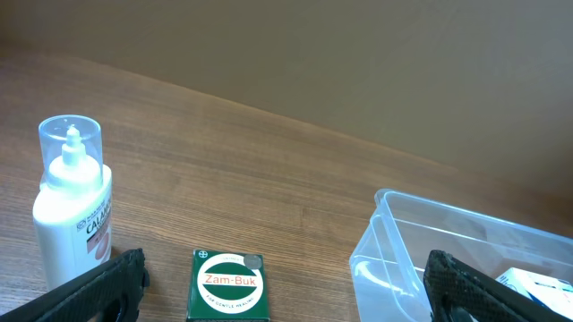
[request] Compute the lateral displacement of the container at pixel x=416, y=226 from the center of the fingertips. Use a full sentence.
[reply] With respect to the gripper tips, the lateral displacement of the container at pixel x=416, y=226 is 5.6 inches right.
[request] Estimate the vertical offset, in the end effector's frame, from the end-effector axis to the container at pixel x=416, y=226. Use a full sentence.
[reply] The up/down offset of the container at pixel x=416, y=226 from the tool axis, in the gripper's own frame, is 5.2 inches down.
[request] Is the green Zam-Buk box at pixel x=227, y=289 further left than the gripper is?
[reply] yes
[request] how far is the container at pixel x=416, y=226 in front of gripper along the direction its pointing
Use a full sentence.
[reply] The forward offset of the container at pixel x=416, y=226 from the gripper's fingertips along the approach axis is 7.3 inches.
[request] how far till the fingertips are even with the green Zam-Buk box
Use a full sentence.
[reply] In the pointing direction, the distance still to close between the jaws and the green Zam-Buk box is 3.8 inches.
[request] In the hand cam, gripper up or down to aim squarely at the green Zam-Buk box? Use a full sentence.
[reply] Per the wrist feed, pointing the jaws at the green Zam-Buk box needs a move down.
